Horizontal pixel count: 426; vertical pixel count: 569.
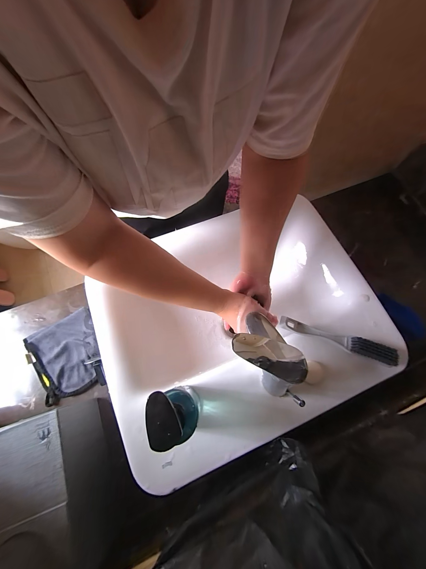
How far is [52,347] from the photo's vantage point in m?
0.492

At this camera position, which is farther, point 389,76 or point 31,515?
point 389,76

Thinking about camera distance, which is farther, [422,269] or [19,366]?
[19,366]

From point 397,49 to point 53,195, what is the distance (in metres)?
0.858

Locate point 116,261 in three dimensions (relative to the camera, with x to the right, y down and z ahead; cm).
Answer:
(-12.5, -3.0, 28.3)

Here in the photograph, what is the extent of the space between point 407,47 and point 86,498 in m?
1.150

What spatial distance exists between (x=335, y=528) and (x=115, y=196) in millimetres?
370

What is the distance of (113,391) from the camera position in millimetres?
386

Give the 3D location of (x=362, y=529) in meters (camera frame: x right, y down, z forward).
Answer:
(0.124, 0.202, 0.181)

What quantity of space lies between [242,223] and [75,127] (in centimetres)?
28.3

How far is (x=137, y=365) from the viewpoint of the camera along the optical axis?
0.413 metres

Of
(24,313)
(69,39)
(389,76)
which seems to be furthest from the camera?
(389,76)

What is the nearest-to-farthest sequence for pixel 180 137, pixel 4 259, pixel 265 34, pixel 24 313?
pixel 265 34 < pixel 180 137 < pixel 24 313 < pixel 4 259

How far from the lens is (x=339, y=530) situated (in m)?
0.171

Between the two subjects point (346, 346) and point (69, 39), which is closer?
point (69, 39)

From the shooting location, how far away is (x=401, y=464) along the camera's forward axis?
252mm

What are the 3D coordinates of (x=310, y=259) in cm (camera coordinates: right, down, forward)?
(23.3, -5.9, 52.5)

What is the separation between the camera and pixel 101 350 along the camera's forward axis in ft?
1.349

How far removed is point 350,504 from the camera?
0.690ft

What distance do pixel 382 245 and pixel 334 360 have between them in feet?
1.368

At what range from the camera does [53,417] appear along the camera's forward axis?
0.340 meters

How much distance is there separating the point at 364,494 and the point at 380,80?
901mm

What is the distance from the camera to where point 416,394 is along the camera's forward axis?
396 mm
